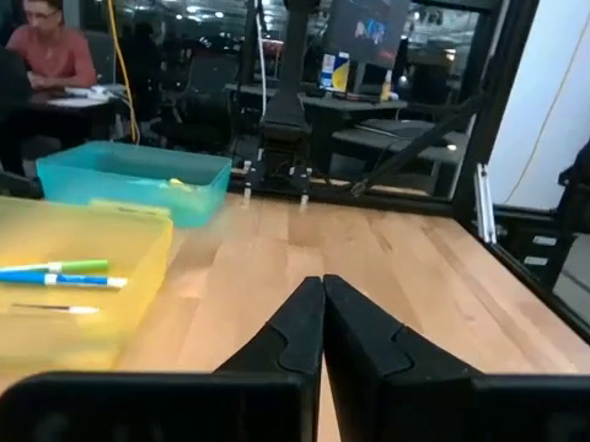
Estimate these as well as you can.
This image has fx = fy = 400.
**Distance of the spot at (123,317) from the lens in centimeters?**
30.7 centimeters.

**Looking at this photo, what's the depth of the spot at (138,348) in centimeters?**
33.5 centimeters.

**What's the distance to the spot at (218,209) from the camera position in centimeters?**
66.6 centimeters.

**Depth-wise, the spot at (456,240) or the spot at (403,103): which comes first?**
The spot at (456,240).

